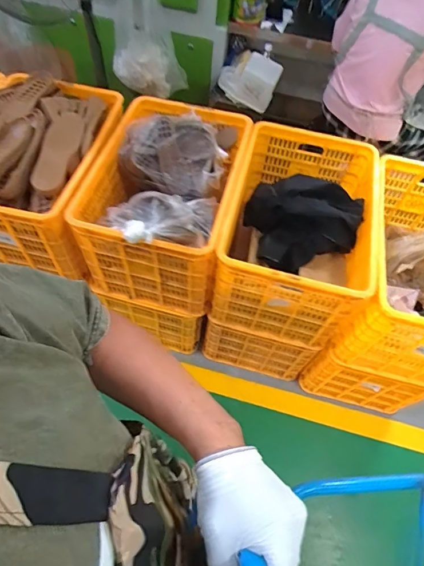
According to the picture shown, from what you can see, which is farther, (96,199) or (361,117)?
(361,117)

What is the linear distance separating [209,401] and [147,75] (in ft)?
6.235

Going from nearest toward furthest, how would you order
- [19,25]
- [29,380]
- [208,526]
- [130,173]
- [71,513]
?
[71,513]
[29,380]
[208,526]
[130,173]
[19,25]

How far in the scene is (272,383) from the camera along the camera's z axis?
5.152 ft

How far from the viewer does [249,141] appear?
124.1 centimetres

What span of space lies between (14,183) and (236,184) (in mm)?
688

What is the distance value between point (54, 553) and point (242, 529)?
0.155 metres

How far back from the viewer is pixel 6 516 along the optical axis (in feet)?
0.608

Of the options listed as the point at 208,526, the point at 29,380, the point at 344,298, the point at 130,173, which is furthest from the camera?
the point at 130,173

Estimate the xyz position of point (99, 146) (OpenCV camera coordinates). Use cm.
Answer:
(-37.4, -45.4, 122.8)

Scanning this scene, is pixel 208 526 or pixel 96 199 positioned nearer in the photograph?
pixel 208 526

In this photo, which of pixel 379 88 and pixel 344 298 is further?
pixel 379 88

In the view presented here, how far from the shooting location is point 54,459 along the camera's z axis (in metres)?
0.225

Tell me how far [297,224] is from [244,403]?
2.697 feet

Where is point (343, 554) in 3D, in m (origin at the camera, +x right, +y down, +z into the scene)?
(0.442, 0.917, 1.251)

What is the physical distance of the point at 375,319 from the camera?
1006 mm

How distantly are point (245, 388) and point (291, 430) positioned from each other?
247 millimetres

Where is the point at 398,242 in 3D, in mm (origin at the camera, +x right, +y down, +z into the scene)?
(634, -136, 1268)

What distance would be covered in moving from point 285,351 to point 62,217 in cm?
87.2

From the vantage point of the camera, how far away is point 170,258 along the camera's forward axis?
1.039 metres

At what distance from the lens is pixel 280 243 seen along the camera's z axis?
47.19 inches

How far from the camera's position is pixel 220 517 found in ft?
0.995

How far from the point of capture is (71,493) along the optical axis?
221mm
